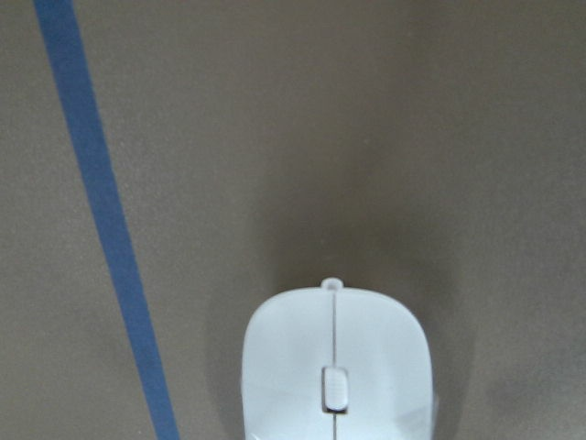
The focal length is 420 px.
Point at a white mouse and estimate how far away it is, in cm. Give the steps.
Position in the image: (336, 362)
Endpoints: (243, 359), (429, 359)
Apparent size = 429 - 243 = 186 px
Physical size ≈ 5.7 cm
Depth = focal length · physical size / apparent size = 420 · 5.7 / 186 = 12.9 cm
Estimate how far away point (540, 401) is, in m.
0.153
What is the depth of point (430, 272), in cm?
13.2
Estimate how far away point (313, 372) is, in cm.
12.8
